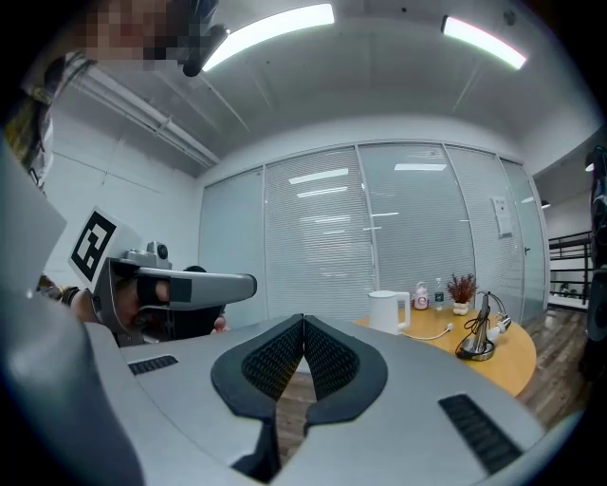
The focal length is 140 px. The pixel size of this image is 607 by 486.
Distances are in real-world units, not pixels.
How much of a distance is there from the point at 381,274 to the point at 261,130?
7.590 ft

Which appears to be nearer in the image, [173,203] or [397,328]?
[397,328]

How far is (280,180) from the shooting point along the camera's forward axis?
1.48 metres

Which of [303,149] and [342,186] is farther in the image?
[303,149]

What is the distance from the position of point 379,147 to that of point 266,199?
1330 mm

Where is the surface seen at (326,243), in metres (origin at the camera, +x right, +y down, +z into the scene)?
(0.200, -0.009, 1.285)

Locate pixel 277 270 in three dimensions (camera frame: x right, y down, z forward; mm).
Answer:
(-265, 251, 1380)

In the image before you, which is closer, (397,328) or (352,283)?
(397,328)

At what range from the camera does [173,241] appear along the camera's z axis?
149.0 cm

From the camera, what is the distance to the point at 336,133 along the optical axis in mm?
1373

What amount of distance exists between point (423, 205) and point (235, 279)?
1.54 m

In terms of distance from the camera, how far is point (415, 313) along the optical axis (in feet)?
2.54

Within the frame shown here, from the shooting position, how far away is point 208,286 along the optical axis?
0.10 metres

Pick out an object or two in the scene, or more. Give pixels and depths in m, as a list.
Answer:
- kettle (388, 311): 0.560 m

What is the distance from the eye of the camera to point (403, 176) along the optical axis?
3.760 feet

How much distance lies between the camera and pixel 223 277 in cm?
12.0

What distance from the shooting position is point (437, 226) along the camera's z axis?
1019mm

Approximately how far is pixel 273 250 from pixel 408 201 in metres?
1.36
